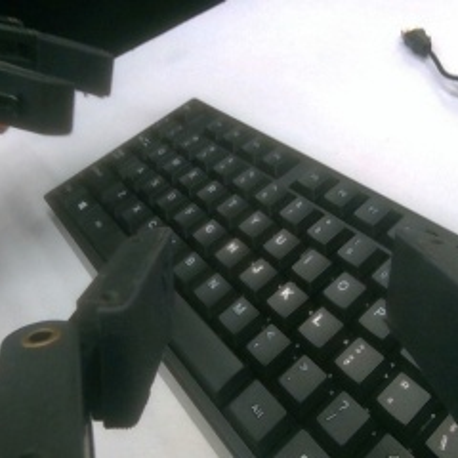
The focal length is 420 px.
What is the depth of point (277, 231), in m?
0.202
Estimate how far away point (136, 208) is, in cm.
23.3
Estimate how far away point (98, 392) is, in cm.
6.9
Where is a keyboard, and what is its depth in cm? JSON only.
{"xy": [292, 367], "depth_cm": 15.3}
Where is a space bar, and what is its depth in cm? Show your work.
Position in the image: (214, 365)
Opposite edges: (184, 363), (216, 336)
Apparent span = √((216 − 184)² + (363 − 336)²) = 42 px
True span ≈ 1.7 cm
Distance from the camera = focal length × true span / apparent span = 420 × 1.7 / 42 = 17.0 cm
